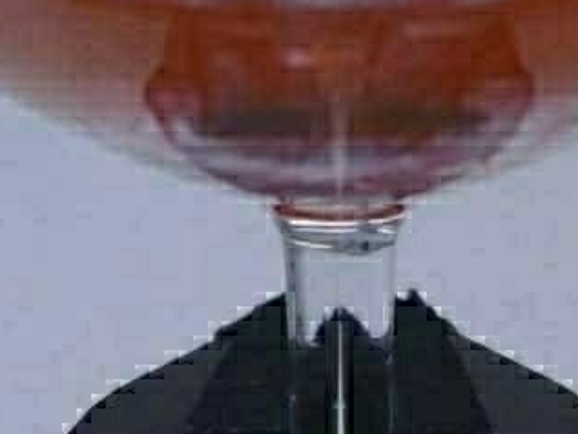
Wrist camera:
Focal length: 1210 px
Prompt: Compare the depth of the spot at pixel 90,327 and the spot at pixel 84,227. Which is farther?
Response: The spot at pixel 84,227

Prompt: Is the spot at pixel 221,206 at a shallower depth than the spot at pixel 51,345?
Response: No

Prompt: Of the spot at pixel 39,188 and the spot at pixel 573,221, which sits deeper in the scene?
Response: The spot at pixel 39,188

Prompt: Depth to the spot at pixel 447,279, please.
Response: 36.5 cm

